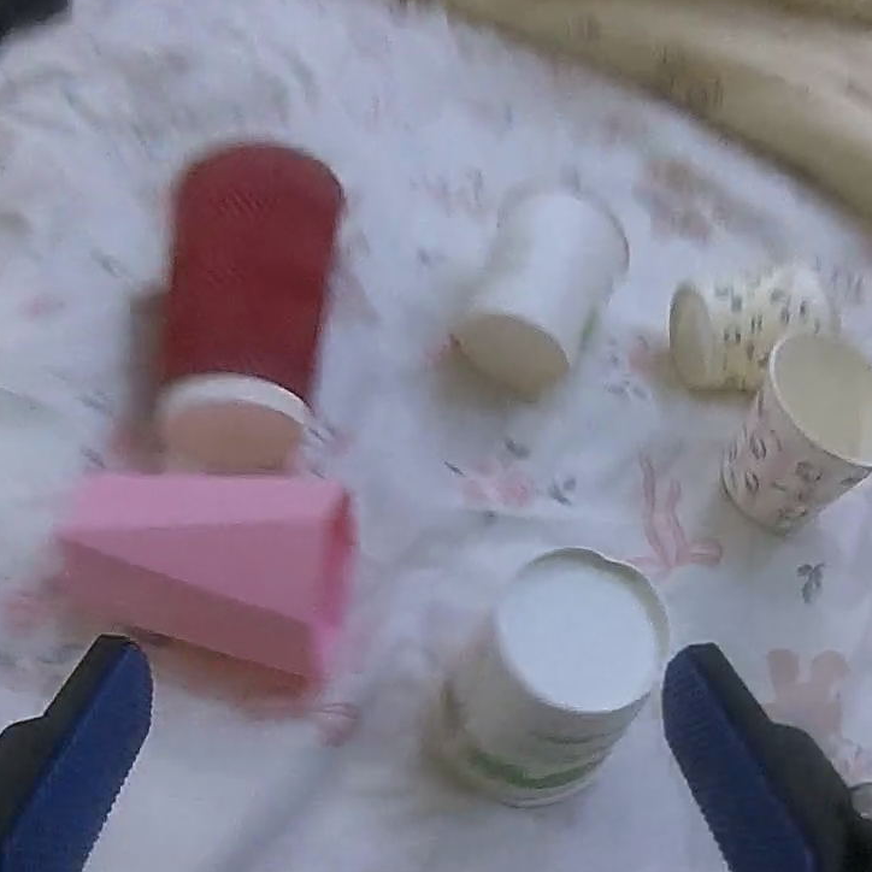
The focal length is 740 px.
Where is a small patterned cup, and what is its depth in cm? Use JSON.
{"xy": [744, 324], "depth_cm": 32.2}
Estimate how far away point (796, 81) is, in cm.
43.9
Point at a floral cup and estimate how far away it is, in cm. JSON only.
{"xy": [817, 432], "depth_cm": 27.4}
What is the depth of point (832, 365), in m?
0.283
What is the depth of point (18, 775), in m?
0.075
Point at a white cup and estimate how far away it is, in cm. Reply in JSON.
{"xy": [540, 300], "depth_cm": 30.8}
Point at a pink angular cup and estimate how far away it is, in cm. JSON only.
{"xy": [221, 583], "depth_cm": 22.4}
